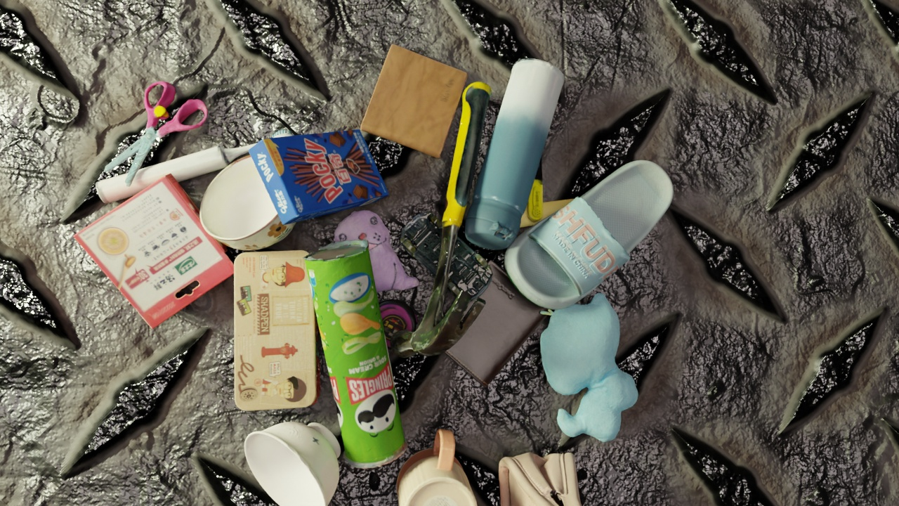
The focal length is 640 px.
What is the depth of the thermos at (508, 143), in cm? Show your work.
Edge pixels: (544, 61), (485, 249)
Actual size across the view ≈ 22.7 cm
Apparent size = √((544 − 485)² + (249 − 61)²) = 197 px
Distance from the camera = focal length × actual size ÷ apparent size = 640 × 22.7 ÷ 197 = 73.7 cm
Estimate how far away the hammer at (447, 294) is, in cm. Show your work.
Edge pixels: (485, 82), (407, 357)
Actual size across the view ≈ 31.2 cm
Apparent size = √((485 − 407)² + (357 − 82)²) = 286 px
Distance from the camera = focal length × actual size ÷ apparent size = 640 × 31.2 ÷ 286 = 69.8 cm
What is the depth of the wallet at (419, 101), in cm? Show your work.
Edge pixels: (430, 58), (399, 143)
Actual size across the view ≈ 10.8 cm
Apparent size = √((430 − 399)² + (143 − 58)²) = 90 px
Distance from the camera = focal length × actual size ÷ apparent size = 640 × 10.8 ÷ 90 = 76.8 cm
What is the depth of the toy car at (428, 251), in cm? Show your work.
Edge pixels: (407, 222), (485, 289)
Actual size across the view ≈ 12.0 cm
Apparent size = √((485 − 407)² + (289 − 222)²) = 103 px
Distance from the camera = focal length × actual size ÷ apparent size = 640 × 12.0 ÷ 103 = 74.6 cm
